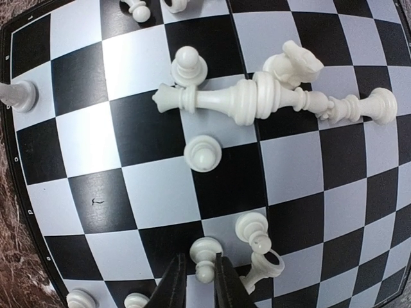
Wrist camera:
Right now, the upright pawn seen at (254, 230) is 0.030 metres from the gripper tips.
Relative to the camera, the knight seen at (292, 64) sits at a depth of 0.072 metres.
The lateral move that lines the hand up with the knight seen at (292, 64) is 0.034 metres right.
